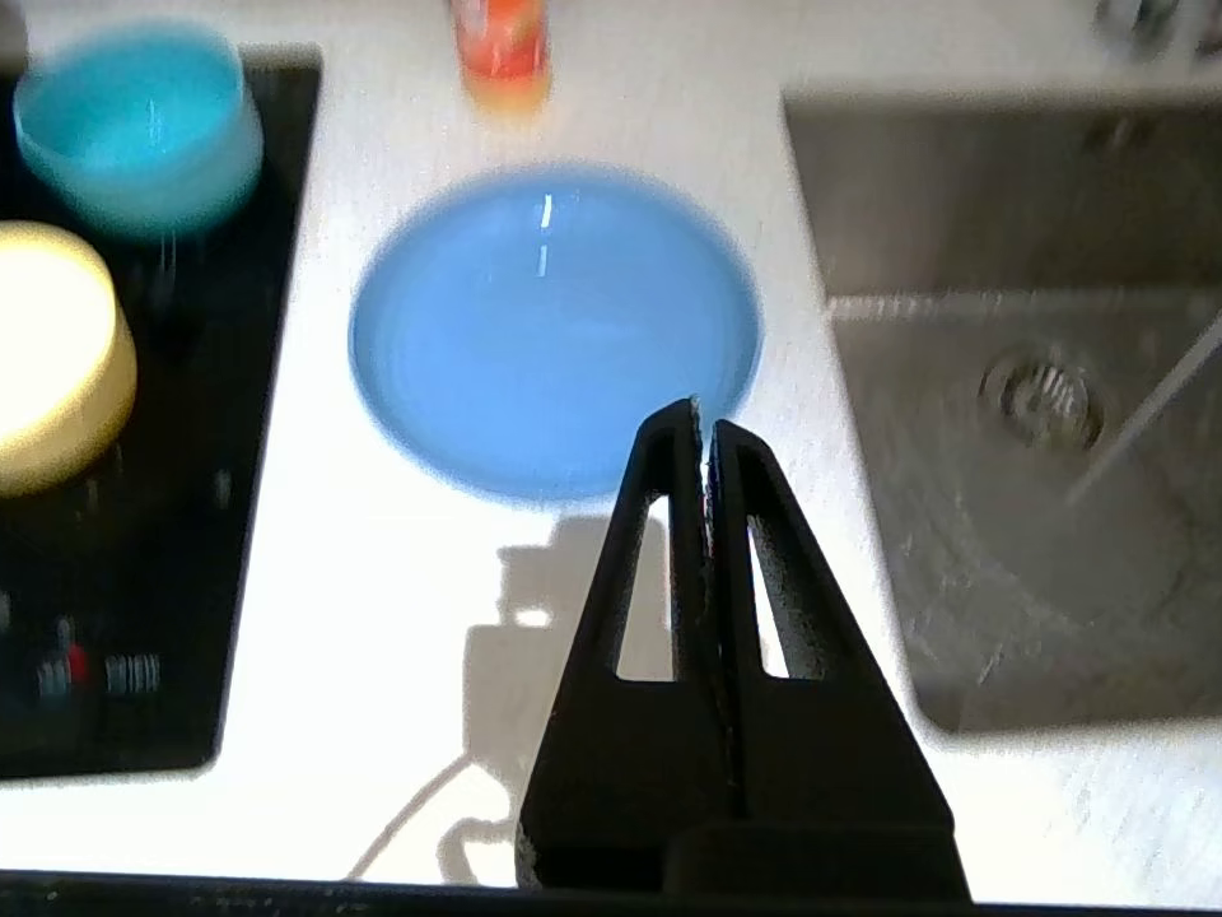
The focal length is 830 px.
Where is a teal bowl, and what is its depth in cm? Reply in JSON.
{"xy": [140, 127], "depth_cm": 46.5}
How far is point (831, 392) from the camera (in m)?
0.414
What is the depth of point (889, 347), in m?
0.680
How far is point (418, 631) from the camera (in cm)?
35.6
